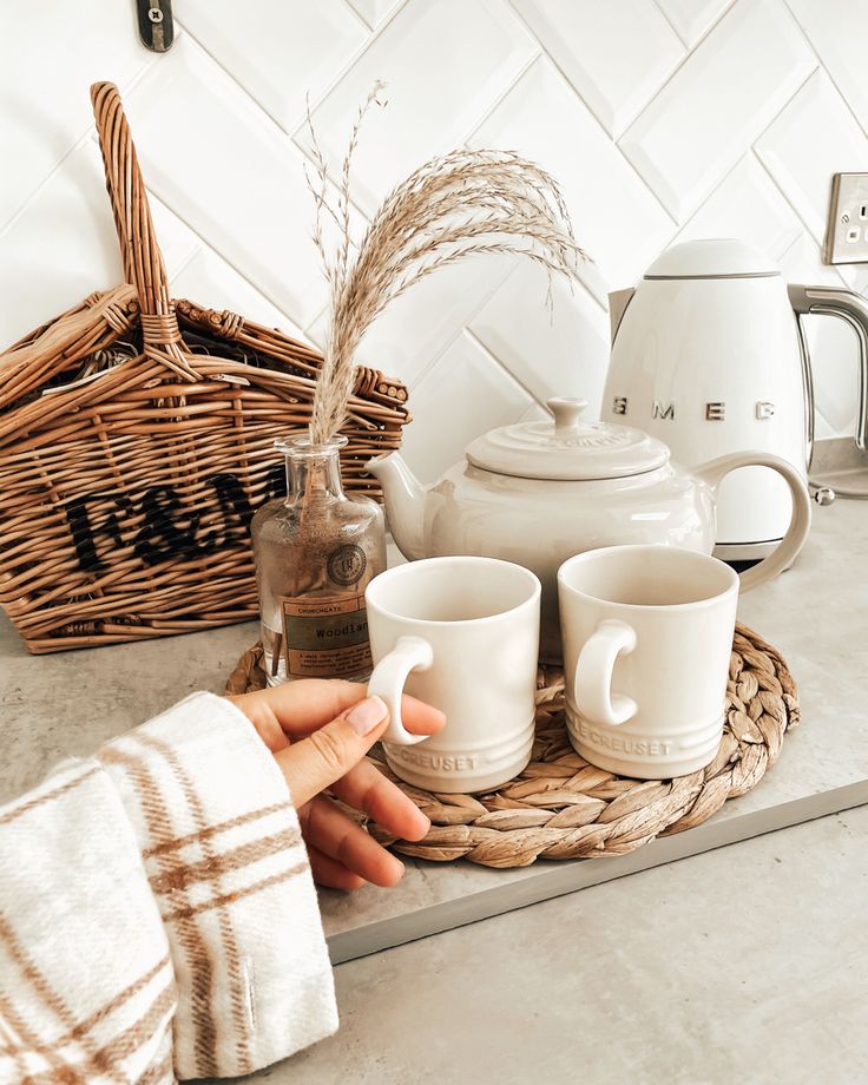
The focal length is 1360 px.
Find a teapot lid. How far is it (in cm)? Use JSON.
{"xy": [567, 447], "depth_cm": 74.3}
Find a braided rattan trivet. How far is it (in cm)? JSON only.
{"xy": [585, 790], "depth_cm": 65.2}
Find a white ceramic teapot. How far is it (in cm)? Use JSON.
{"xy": [572, 501], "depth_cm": 72.3}
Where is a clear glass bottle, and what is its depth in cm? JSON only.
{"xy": [315, 567], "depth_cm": 74.4}
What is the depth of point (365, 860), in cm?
60.6
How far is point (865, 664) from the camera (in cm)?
79.8
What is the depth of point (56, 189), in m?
0.875
